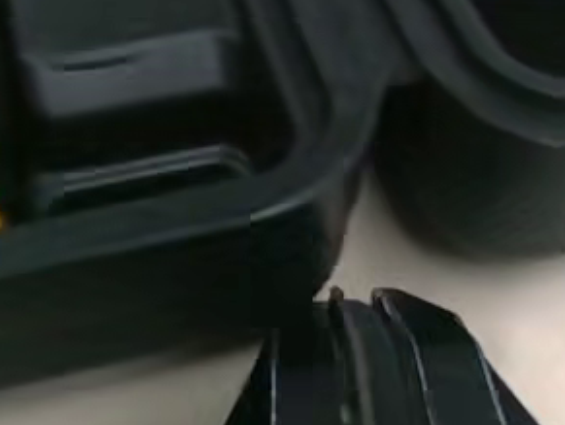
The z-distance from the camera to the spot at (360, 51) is 3.8in.
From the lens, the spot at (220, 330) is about 3.5in away.
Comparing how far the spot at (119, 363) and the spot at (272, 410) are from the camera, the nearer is the spot at (272, 410).
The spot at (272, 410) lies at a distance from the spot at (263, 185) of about 0.9in.
